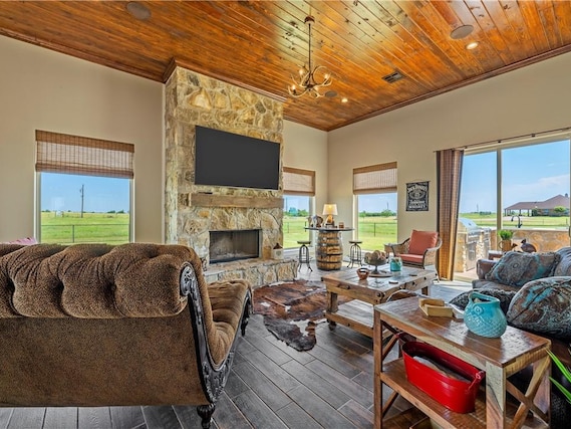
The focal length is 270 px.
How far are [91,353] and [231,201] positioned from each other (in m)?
3.33

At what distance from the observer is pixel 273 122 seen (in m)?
4.97

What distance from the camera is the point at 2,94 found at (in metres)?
3.31

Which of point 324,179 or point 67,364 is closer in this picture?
point 67,364

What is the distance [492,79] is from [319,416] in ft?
16.7

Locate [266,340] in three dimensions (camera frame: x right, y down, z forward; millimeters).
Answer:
(-172, 1142, 2456)

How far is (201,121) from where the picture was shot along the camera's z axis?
4.15 metres

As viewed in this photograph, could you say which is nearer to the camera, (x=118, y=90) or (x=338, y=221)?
(x=118, y=90)

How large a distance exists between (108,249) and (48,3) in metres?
3.38

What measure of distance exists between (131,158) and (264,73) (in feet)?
7.98

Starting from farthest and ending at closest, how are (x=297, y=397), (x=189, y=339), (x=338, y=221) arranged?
1. (x=338, y=221)
2. (x=297, y=397)
3. (x=189, y=339)

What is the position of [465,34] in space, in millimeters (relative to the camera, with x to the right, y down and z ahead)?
(2135, -2133, 3165)

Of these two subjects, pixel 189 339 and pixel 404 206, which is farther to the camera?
pixel 404 206

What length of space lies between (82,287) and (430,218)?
5.15 m

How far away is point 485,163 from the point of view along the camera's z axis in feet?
14.5

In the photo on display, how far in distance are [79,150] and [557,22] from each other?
20.0 ft

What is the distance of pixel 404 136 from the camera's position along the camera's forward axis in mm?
5241

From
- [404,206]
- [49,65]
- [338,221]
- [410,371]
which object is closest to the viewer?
[410,371]

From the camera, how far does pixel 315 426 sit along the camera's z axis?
147 centimetres

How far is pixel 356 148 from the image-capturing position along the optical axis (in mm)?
6145

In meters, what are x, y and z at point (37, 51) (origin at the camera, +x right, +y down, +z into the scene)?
(-3.15, -2.07, 3.47)

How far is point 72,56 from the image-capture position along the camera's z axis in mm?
3674

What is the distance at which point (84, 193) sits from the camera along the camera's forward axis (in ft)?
12.8
